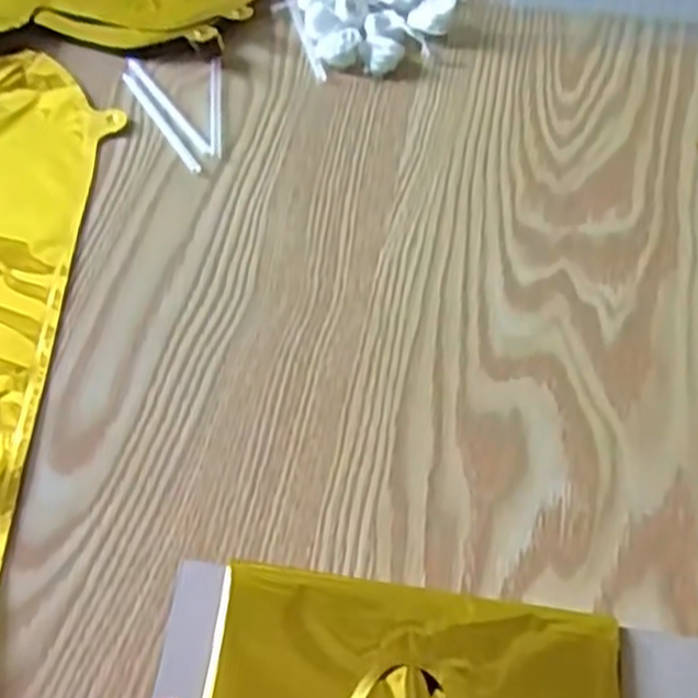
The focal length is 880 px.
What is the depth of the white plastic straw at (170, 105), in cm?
45.5
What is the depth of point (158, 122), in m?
0.448
